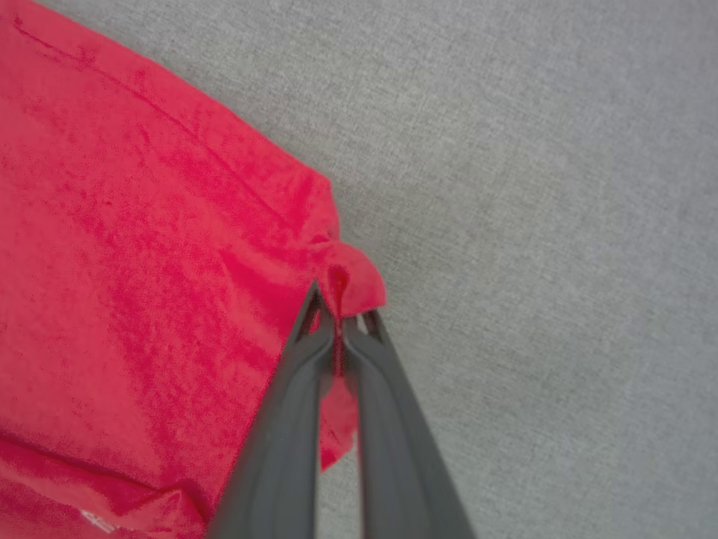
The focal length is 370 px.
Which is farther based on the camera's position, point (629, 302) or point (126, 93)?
point (629, 302)

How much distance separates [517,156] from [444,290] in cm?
7.0

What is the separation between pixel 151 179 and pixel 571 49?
0.676 feet

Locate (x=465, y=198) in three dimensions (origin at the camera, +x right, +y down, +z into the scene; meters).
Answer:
(0.048, -0.032, 0.169)

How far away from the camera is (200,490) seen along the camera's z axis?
15.9 cm

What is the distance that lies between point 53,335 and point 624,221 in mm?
269

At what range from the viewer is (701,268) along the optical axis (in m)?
0.188

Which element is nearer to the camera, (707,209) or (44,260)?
(44,260)

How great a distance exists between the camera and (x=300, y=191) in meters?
0.155

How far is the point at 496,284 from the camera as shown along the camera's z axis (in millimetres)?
172

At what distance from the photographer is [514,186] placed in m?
0.172

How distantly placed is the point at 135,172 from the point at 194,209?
3.1cm

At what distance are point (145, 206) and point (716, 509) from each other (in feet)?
1.087

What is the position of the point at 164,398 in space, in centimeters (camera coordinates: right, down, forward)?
(-8.7, 5.8, 15.6)

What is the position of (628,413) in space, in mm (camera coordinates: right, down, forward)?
(132, 71, 185)

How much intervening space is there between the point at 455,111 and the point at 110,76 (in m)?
0.154

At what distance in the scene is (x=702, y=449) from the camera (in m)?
0.194

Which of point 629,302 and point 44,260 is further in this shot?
point 629,302

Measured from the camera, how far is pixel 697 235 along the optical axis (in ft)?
0.614

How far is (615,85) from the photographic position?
18.0cm

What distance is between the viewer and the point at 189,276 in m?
0.156
